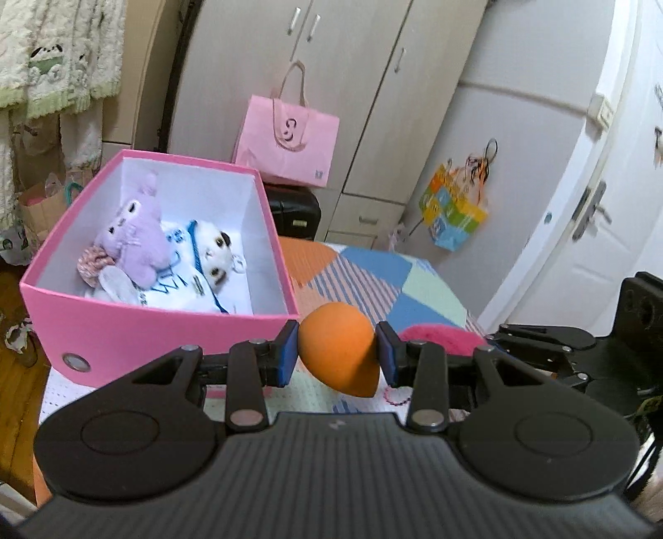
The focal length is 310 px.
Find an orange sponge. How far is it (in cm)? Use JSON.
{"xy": [337, 337], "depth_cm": 13.3}
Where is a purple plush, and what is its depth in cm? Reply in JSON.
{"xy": [134, 240], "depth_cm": 23.5}
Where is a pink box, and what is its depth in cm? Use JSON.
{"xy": [116, 337], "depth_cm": 16.3}
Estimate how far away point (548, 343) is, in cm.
18.4
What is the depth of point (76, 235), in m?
0.22
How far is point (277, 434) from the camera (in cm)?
5.5
